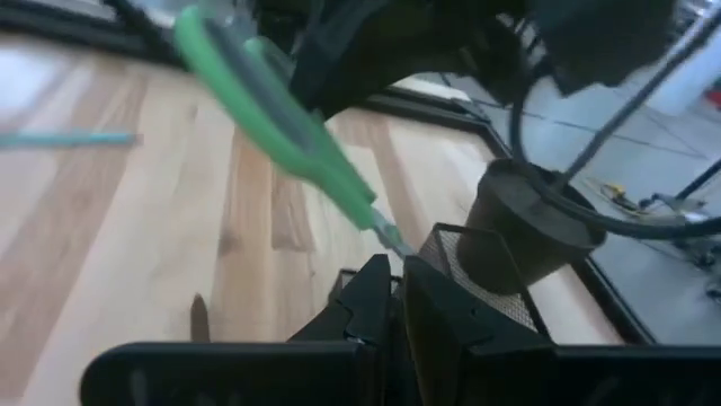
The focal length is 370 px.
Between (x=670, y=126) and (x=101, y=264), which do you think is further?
(x=670, y=126)

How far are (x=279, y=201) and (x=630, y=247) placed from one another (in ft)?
9.06

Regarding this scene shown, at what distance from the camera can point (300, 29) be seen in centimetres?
48.0

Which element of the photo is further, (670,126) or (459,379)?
(670,126)

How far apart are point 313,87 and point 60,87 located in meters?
0.38

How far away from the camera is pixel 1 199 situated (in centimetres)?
27.2

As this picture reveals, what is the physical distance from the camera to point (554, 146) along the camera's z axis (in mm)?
3161

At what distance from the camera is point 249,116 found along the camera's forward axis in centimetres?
11.8

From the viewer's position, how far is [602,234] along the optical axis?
0.34m

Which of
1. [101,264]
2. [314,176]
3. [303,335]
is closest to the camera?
[303,335]

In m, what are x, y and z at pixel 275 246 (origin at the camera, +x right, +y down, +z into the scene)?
(-0.076, 0.036, 0.322)

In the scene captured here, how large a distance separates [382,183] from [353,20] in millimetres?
304

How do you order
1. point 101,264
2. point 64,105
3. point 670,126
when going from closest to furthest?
point 101,264 → point 64,105 → point 670,126

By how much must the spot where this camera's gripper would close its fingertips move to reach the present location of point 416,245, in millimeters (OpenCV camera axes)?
(46, 23, 273)

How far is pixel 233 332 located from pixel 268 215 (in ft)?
0.39

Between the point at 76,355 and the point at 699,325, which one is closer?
the point at 76,355

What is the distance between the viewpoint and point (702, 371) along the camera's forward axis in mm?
36

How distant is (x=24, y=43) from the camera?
1.365ft

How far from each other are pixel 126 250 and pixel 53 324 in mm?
65

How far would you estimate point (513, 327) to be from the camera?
2.54 inches

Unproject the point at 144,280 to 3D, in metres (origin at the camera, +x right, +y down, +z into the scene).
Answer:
(-0.157, 0.054, 0.262)

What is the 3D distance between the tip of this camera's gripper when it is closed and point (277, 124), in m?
0.06

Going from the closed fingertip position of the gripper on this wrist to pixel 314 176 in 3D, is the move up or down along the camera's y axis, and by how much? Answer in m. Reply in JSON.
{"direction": "up", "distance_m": 0.029}

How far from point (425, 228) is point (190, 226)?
23.7 centimetres

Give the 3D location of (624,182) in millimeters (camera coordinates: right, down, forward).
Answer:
(2136, -191, 2956)

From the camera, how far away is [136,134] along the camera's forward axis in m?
0.37

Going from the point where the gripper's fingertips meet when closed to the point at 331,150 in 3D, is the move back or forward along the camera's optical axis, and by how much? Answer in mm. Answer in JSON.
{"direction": "forward", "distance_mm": 49}
